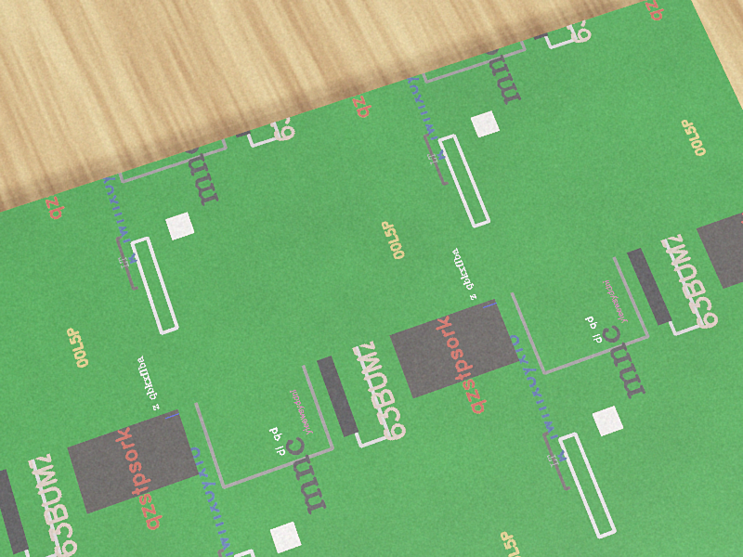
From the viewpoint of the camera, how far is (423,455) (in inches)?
14.71

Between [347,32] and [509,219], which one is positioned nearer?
[509,219]

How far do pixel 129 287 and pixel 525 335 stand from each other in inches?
4.32

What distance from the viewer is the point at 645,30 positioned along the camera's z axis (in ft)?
1.345

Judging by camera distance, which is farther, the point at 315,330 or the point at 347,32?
the point at 347,32

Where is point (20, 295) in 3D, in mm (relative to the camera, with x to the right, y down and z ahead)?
(-96, 5, 385)

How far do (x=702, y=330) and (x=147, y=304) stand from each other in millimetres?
153

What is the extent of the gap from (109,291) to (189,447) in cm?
5.0

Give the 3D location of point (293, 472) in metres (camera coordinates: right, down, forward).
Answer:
(-0.021, 0.052, 0.372)

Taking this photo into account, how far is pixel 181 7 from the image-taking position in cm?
42.6

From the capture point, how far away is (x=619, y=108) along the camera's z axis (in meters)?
0.403

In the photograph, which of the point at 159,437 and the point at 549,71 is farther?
the point at 549,71

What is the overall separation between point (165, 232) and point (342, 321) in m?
0.056

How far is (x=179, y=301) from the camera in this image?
15.17 inches

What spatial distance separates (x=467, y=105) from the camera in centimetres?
40.3

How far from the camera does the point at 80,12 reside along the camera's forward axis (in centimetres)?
42.5

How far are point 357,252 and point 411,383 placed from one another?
0.132ft

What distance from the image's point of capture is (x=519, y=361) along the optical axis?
38.1 cm

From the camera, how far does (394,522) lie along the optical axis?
0.369 m

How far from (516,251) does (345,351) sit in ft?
0.183

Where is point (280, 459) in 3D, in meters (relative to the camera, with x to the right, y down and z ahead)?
(-0.024, 0.048, 0.373)
